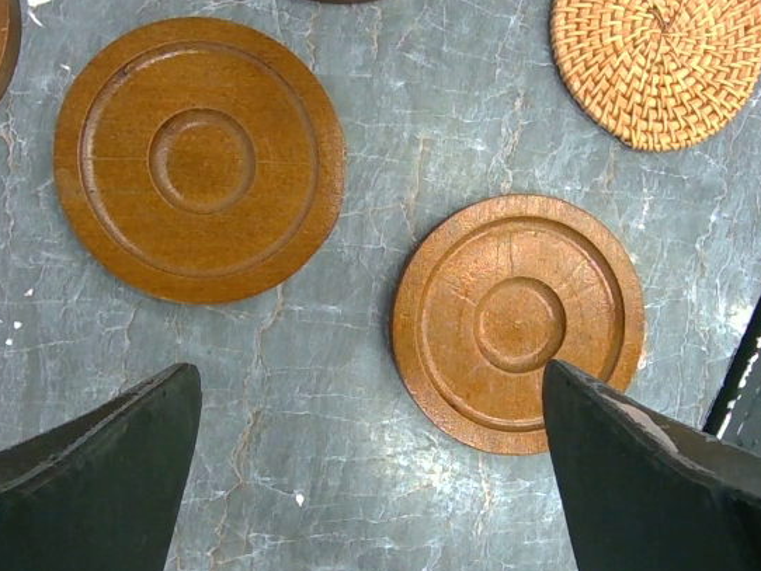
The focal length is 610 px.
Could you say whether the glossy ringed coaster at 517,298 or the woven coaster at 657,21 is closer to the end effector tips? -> glossy ringed coaster
